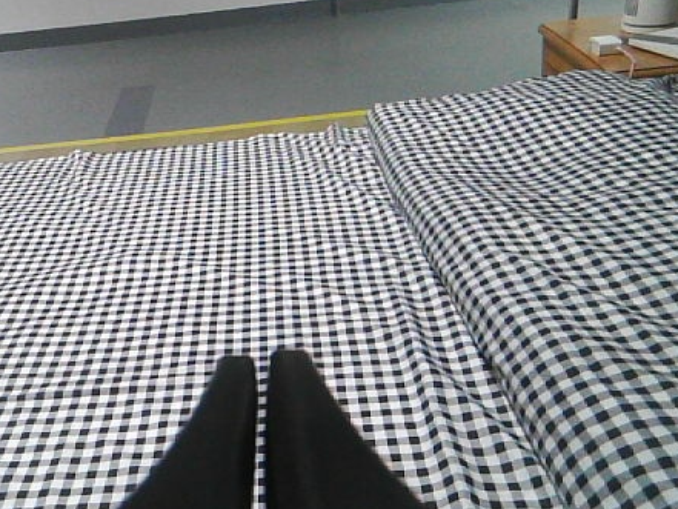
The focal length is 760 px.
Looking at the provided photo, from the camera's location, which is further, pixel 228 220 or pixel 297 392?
pixel 228 220

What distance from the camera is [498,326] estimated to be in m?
0.810

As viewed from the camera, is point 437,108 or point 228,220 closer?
point 228,220

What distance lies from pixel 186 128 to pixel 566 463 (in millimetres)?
2559

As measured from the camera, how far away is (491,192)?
104.8 cm

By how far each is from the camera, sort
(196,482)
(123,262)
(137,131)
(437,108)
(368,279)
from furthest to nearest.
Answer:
(137,131) > (437,108) > (123,262) > (368,279) > (196,482)

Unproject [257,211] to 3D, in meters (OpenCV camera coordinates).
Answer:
(-0.128, -0.067, 1.193)

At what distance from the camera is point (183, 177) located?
4.393 feet

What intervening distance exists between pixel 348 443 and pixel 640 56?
5.957 ft

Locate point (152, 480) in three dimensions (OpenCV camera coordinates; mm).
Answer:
(-20, 24, 80)

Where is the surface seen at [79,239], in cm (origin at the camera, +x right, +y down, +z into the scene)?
(-40.4, -2.3, 115.8)

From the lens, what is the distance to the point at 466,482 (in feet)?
2.272

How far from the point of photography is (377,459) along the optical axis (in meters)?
0.087

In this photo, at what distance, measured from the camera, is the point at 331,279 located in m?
1.000

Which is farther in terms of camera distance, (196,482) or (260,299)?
(260,299)

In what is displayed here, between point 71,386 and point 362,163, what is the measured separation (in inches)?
26.11

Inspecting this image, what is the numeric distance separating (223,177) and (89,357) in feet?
1.706

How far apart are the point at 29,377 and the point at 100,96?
9.361 feet

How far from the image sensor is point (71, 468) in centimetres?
72.7

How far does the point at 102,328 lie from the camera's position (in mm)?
932

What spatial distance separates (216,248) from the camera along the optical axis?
43.09 inches

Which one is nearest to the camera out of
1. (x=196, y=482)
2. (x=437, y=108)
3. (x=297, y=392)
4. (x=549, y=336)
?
(x=196, y=482)

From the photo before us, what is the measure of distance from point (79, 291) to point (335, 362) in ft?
1.289
